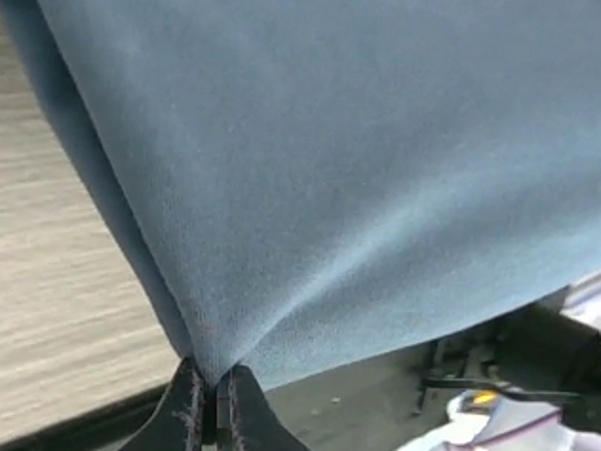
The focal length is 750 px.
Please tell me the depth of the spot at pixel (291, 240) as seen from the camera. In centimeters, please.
Depth: 17 cm.
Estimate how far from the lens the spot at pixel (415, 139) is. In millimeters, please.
Somewhere near 214 mm.
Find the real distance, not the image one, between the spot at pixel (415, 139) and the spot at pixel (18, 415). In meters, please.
I'd say 0.17 m.
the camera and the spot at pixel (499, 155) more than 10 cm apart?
yep
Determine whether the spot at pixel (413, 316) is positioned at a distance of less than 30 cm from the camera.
yep
